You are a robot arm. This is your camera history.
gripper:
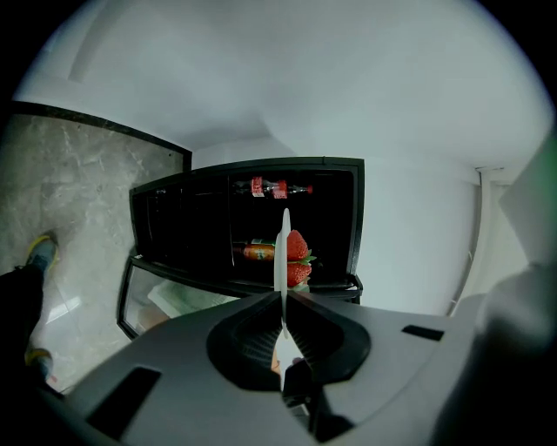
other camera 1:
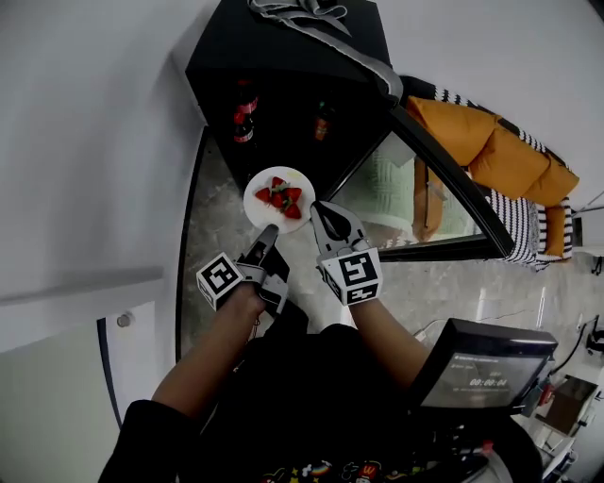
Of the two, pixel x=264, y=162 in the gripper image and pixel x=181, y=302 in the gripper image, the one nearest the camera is pixel x=264, y=162 in the gripper image.
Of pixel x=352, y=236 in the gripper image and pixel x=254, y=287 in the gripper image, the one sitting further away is pixel x=254, y=287 in the gripper image.
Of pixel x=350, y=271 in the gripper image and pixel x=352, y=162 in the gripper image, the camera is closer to pixel x=352, y=162 in the gripper image.
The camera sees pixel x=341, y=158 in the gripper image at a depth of 28.9 cm.
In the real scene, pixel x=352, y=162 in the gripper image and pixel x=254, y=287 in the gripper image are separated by 44.5 cm, point to point.
